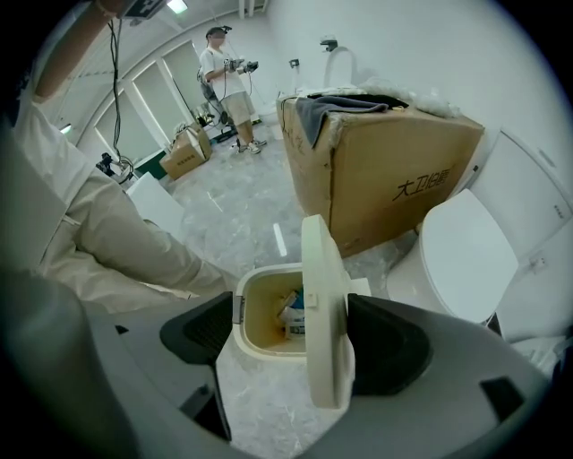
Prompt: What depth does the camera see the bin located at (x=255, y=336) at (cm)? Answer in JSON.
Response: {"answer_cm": 27.9}

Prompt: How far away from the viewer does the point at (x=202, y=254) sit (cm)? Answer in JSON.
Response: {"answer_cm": 86.3}

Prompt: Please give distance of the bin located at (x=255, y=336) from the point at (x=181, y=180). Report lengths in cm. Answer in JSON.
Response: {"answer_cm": 238.7}

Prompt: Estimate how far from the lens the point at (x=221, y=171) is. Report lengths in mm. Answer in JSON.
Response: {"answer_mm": 1506}

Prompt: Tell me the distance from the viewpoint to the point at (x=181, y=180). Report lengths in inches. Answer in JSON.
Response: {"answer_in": 68.6}

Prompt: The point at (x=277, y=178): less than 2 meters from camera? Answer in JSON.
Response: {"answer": true}

